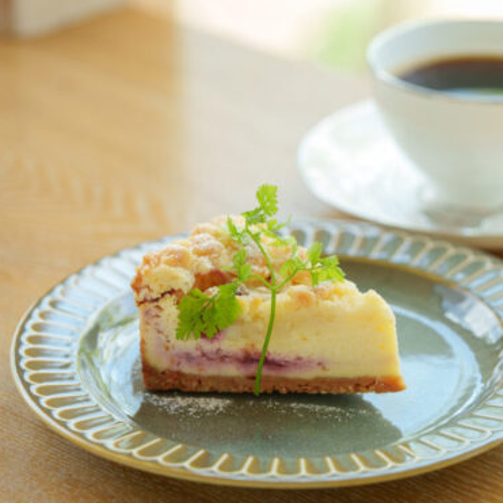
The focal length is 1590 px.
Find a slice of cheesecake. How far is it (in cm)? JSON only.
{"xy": [301, 326], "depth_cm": 56.0}
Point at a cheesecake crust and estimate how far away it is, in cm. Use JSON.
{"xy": [266, 384], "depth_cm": 56.4}
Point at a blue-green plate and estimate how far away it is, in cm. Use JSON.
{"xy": [308, 437], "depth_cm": 53.9}
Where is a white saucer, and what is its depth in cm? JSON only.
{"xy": [396, 185], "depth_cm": 72.6}
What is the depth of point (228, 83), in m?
0.859
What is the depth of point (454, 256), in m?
0.632
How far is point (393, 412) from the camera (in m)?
0.552
